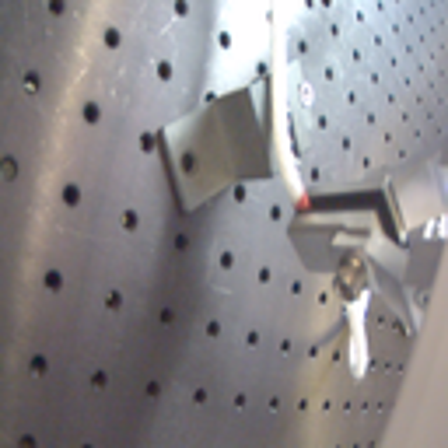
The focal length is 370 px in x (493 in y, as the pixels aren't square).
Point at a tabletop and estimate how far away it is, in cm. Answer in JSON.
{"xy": [106, 334], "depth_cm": 13.6}
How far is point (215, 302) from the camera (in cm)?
16.6
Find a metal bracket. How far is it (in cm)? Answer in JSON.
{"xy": [218, 148], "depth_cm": 16.1}
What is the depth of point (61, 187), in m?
0.124
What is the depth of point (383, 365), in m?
0.263
